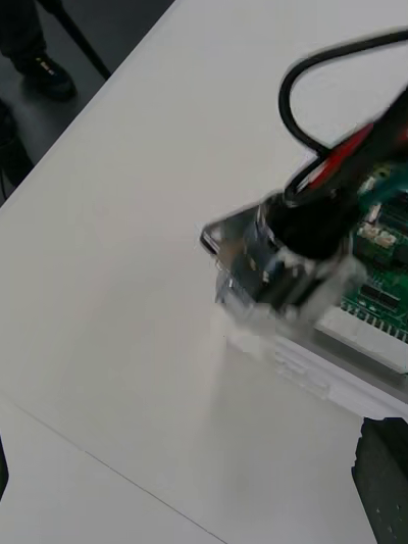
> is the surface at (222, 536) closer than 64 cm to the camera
yes
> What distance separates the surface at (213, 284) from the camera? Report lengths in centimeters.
37.7 cm
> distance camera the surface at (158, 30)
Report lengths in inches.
18.8 in
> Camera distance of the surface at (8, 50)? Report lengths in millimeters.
1086 mm
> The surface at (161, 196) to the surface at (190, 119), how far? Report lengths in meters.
0.101 m
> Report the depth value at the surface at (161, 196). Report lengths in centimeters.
40.4 cm
